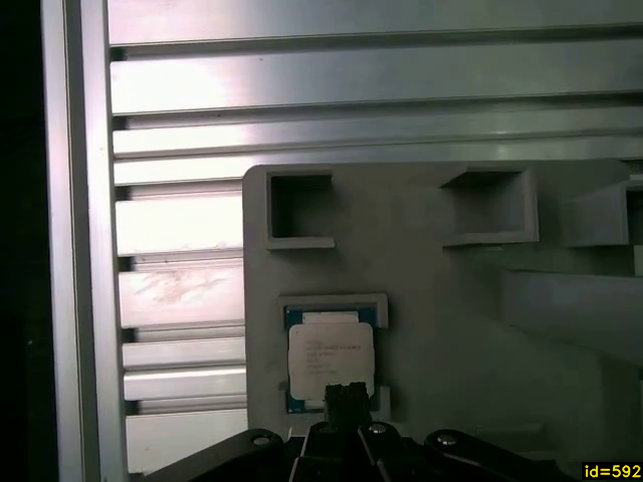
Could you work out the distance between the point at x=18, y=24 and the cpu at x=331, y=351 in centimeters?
Looks like 130.7 centimetres.
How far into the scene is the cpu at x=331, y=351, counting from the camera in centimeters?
I'd estimate 20.2 centimetres.
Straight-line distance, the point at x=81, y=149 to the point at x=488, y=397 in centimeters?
Straight line: 26.7 centimetres.
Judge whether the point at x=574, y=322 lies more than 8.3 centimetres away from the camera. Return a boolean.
True
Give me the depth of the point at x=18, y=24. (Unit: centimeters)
Maybe 102.7 centimetres.
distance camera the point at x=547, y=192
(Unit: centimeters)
I'd say 22.3 centimetres.
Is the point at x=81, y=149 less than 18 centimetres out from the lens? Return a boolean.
False
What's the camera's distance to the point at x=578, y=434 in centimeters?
About 22.0 centimetres from the camera.
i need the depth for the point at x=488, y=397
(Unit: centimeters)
It's 21.8 centimetres away.
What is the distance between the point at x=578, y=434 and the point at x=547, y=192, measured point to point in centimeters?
Approximately 13.7 centimetres.
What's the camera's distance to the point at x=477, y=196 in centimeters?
Close to 22.0 centimetres.
